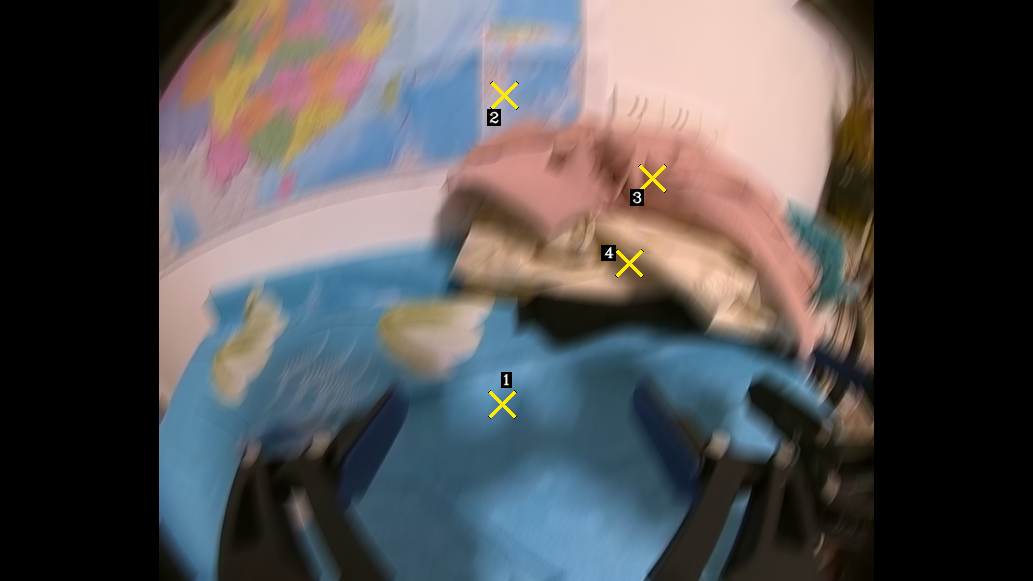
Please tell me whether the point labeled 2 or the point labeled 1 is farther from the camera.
the point labeled 2
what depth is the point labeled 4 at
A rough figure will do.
around 248 millimeters
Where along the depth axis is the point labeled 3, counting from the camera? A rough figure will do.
around 246 millimeters
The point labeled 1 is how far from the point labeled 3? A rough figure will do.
around 264 millimeters
